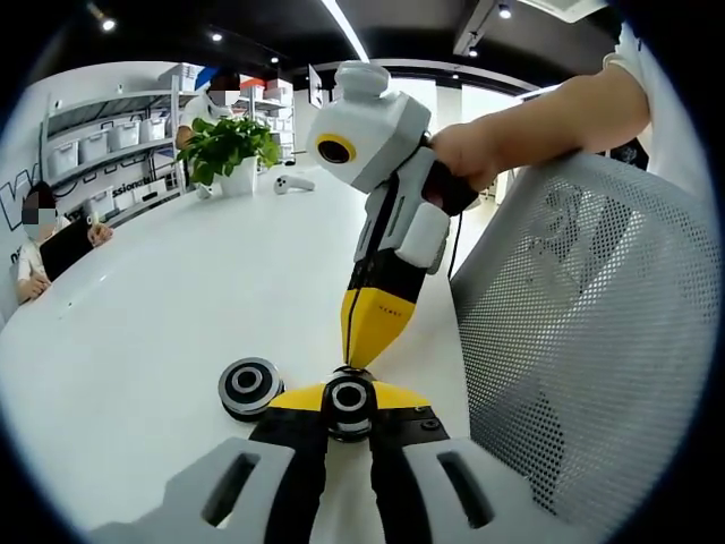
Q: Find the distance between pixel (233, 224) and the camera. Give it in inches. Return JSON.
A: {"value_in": 17.3}
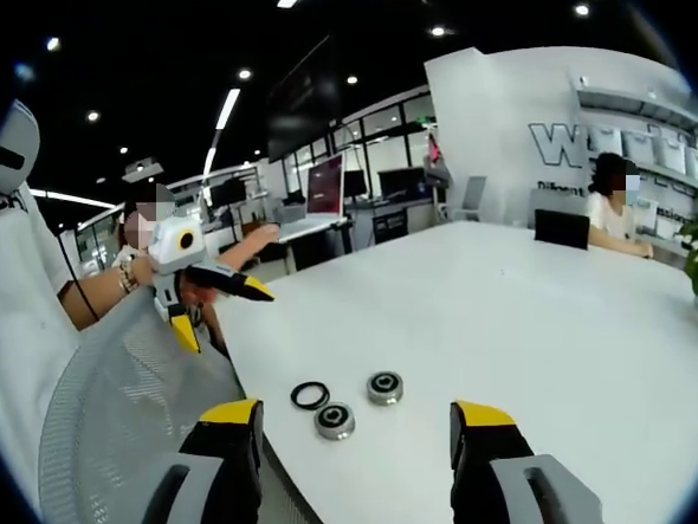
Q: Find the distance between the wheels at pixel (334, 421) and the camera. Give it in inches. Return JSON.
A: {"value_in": 8.4}
